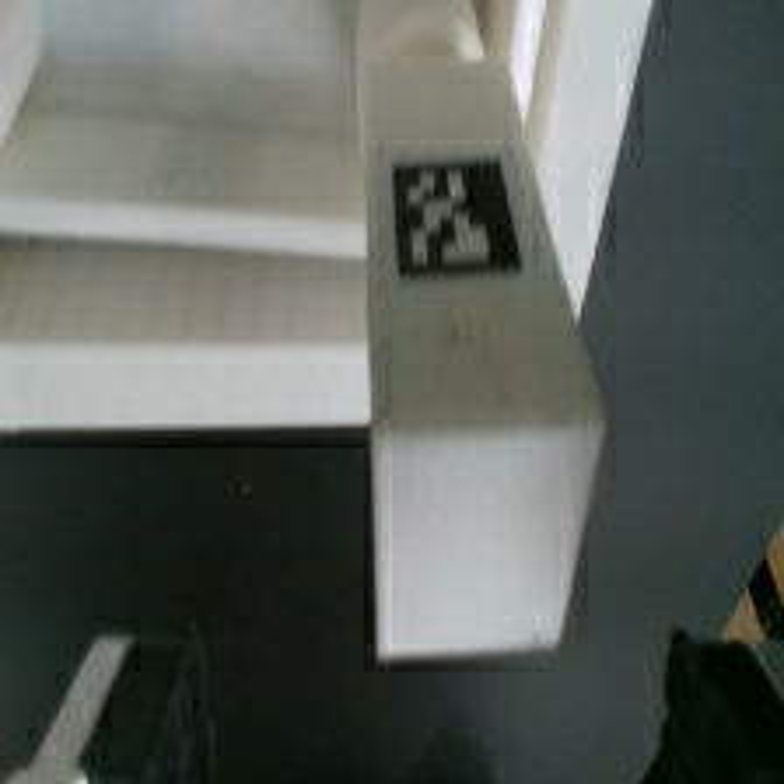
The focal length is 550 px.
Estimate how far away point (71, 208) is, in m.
0.15
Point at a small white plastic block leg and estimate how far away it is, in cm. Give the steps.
Pixel: (488, 425)
Edge pixels: (373, 361), (587, 356)
Size in pixels = √((587 - 373)² + (361 - 356)²) = 214 px
True size ≈ 3.0 cm
Depth = focal length × true size / size in pixels = 550 × 3.0 / 214 = 7.7 cm
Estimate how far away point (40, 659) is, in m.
0.27
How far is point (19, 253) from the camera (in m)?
0.17
